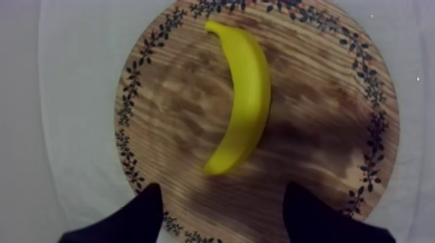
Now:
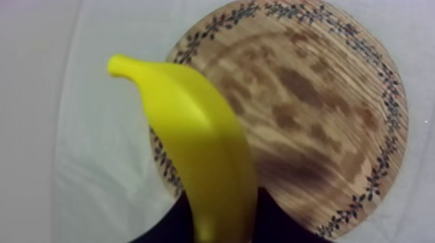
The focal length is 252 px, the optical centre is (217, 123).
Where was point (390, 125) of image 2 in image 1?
[372, 99]
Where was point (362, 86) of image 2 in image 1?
[325, 62]
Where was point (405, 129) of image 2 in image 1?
[393, 98]
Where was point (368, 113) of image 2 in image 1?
[341, 92]
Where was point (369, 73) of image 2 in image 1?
[329, 45]
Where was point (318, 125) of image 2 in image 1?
[286, 123]
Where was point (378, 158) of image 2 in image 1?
[368, 142]
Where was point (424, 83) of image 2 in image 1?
[402, 34]
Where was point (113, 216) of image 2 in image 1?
out of view
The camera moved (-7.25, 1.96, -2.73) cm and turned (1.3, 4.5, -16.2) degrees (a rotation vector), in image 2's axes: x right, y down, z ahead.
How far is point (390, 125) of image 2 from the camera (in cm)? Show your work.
In image 1: (372, 99)
Lens distortion: too large to triangulate
Depth: about 24.7 cm
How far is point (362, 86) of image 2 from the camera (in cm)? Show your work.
In image 1: (325, 62)
Lens distortion: too large to triangulate
Depth: about 25.6 cm
